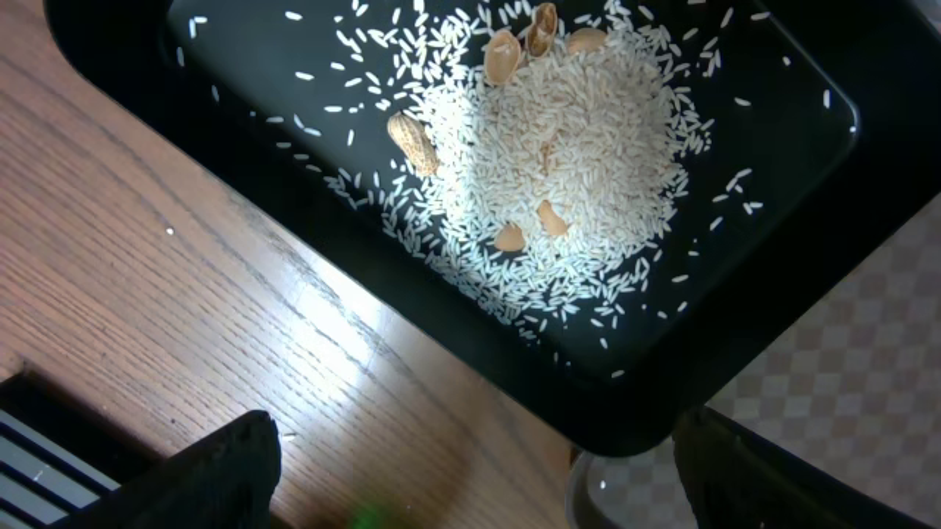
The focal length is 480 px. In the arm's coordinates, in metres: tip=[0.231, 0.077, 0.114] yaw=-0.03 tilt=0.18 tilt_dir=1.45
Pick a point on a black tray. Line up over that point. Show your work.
Black tray: pixel (847, 181)
Where the gripper would land: (468, 266)
Offset right in the image ≈ 0.157 m
Offset up in the image ≈ 0.041 m
Image right, in the arm's axes = (cos(yaw), sin(yaw)) = (cos(-0.03), sin(-0.03)) = (1.000, -0.030)
Image up, in the arm's axes = (-sin(yaw), cos(yaw)) = (0.030, 1.000)
Move = offset right × image right + offset up × image up = 0.157 × (1.000, -0.030) + 0.041 × (0.030, 1.000) = (0.158, 0.036) m
Target = tip + move = (0.231, 0.077) + (0.158, 0.036) = (0.389, 0.113) m
Length of the move = √(0.158² + 0.036²) = 0.162 m
Already lined up (within 0.02 m)? 0.162 ≥ 0.02, so no
